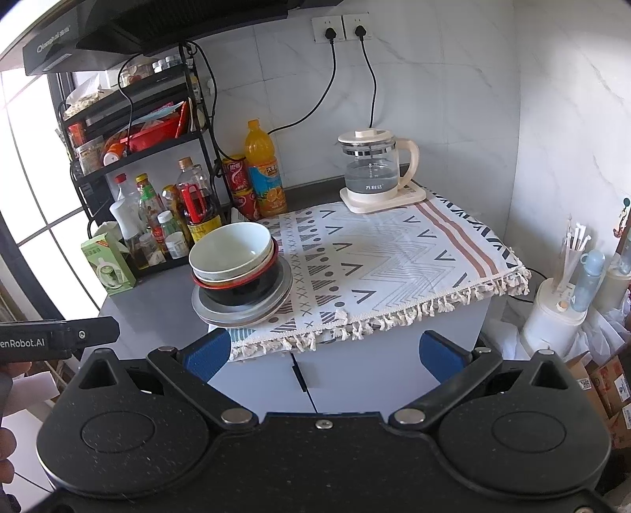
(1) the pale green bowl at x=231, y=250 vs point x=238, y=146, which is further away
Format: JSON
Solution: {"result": "point x=238, y=146"}
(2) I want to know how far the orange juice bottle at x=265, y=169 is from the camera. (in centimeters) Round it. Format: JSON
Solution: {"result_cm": 76}
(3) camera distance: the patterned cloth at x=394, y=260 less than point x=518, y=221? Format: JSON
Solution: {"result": true}
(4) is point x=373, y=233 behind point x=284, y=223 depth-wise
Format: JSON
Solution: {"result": false}
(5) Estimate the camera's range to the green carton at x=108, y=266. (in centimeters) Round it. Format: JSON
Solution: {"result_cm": 62}
